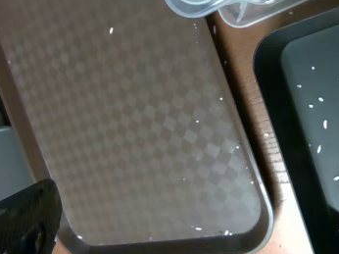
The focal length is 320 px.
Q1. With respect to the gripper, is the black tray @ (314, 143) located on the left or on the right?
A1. Right

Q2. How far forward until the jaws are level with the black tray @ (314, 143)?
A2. Approx. 14.0 centimetres

